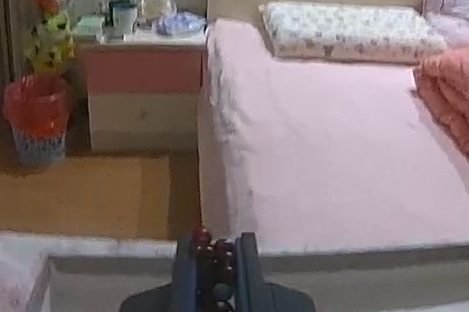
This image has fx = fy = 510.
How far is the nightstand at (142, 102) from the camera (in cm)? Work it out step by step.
Actual size ≈ 46.7 cm
Endpoints: (141, 32), (143, 151)
Size in the image = √((143 − 141)² + (151 − 32)²) = 119 px
Distance from the camera = focal length × actual size / size in the image = 510 × 46.7 / 119 = 200.1 cm
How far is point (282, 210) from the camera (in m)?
0.954
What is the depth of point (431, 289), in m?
0.309
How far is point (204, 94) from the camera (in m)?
1.780
